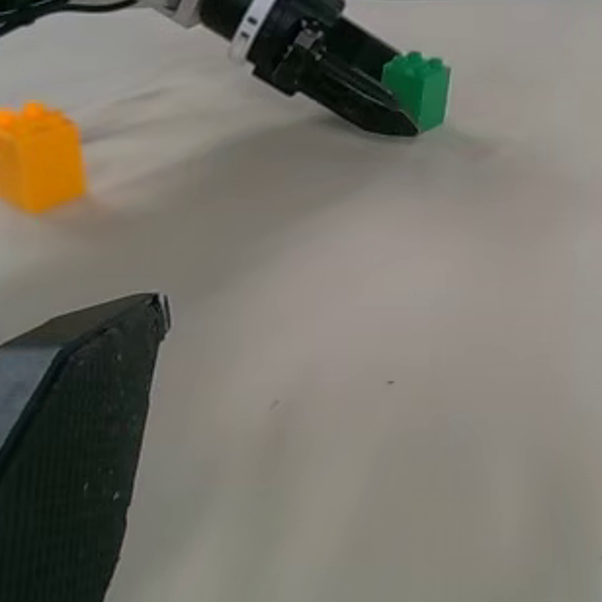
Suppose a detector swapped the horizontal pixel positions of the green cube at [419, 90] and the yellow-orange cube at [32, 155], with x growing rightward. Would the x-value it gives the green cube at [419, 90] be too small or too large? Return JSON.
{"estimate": "too small"}
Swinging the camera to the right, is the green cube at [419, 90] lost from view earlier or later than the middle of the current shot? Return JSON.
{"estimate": "later"}
